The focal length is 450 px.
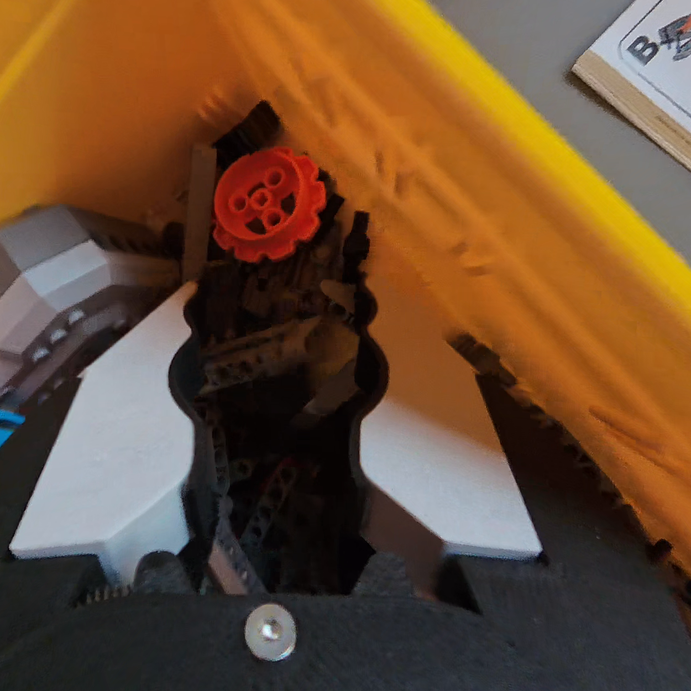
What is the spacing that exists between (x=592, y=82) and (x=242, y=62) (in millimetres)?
105

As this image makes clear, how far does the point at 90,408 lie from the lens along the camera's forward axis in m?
0.080

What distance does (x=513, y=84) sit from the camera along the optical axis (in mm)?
144

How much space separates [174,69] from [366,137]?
62mm

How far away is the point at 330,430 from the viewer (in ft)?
0.497

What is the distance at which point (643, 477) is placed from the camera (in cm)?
11.4

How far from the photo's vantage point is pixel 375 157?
0.094 metres

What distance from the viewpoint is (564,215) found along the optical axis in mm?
57

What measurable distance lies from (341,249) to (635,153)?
0.093 m

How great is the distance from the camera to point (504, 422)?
0.087 metres

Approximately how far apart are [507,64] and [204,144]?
0.322 feet

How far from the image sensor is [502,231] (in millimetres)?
73

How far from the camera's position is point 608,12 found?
0.139 m

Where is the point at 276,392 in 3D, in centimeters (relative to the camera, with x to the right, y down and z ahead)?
(-2.4, 1.5, 14.6)

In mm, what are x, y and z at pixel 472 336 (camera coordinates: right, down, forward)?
(39, -4, 149)

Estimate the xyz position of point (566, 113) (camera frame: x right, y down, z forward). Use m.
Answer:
(0.066, -0.072, 0.145)
